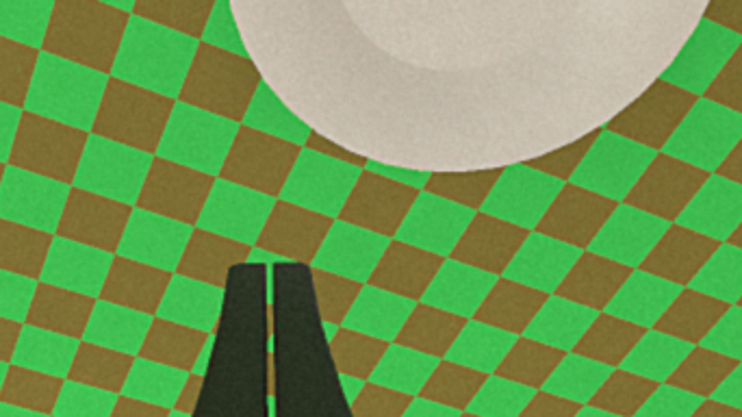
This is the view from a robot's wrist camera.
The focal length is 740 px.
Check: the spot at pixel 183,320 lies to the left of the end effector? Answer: yep
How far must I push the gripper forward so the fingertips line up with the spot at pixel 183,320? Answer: 16.0 cm.
